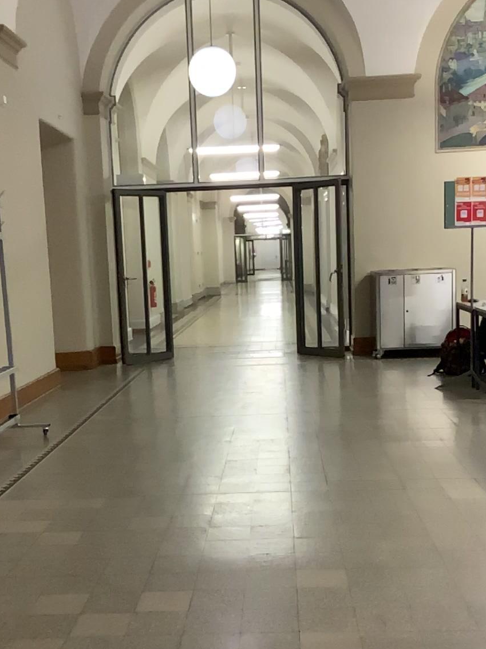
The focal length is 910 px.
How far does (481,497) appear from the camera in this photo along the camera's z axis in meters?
4.53

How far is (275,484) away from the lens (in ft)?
16.1

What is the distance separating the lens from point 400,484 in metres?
4.81

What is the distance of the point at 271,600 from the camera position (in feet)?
10.9

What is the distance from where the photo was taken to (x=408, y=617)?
313cm

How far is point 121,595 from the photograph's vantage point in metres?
3.42

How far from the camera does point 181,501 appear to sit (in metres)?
4.65
